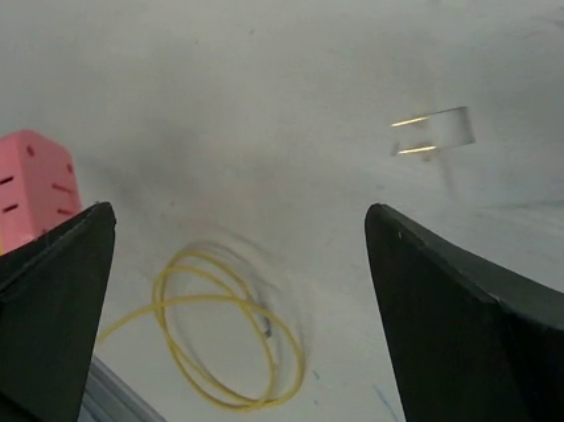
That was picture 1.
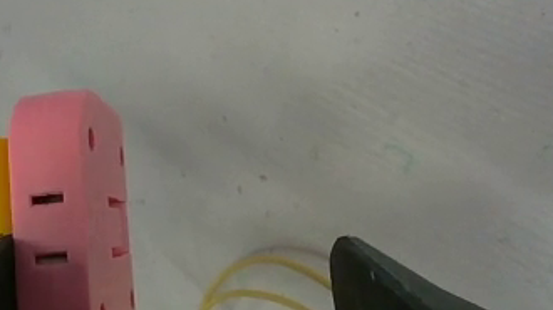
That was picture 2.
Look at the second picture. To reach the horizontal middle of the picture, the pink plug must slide right.
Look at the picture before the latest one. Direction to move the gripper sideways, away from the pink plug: right.
